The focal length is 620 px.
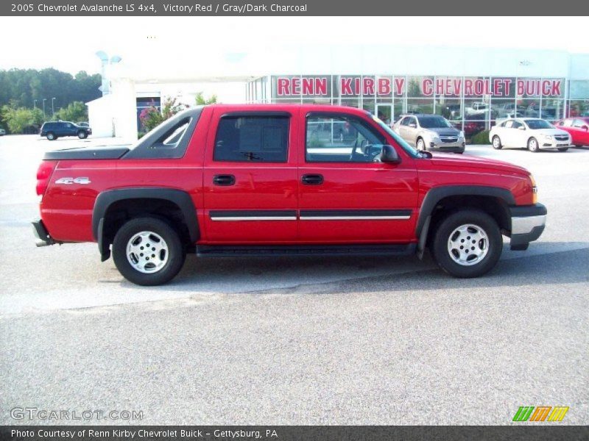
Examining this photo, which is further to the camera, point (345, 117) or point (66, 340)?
point (345, 117)

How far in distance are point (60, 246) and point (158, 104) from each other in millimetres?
51388

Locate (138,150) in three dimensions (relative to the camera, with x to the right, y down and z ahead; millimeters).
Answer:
(-1655, -747, 6555)

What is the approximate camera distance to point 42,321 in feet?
18.0

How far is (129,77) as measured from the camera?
3806cm

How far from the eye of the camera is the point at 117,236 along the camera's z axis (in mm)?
6488

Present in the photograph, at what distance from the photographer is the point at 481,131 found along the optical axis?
36906 millimetres

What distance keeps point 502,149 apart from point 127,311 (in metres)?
27.7

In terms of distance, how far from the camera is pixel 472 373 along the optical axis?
14.0ft

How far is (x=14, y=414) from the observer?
3771mm

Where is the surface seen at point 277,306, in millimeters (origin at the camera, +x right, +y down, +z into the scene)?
(-165, 823, 5863)

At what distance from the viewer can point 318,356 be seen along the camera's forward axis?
4.61 m

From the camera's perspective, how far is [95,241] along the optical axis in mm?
6551

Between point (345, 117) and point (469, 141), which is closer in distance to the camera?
point (345, 117)

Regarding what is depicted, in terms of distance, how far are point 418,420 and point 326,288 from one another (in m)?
2.92

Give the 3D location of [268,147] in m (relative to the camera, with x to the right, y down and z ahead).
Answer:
(-0.28, -0.78, 6.57)

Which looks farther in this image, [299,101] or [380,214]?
[299,101]

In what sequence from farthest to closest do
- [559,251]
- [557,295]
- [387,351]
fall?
1. [559,251]
2. [557,295]
3. [387,351]

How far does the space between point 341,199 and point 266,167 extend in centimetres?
86

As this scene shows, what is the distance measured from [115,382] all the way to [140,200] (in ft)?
8.90

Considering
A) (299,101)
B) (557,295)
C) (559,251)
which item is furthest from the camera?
(299,101)

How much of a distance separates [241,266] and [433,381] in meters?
3.77

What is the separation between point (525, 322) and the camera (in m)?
5.32
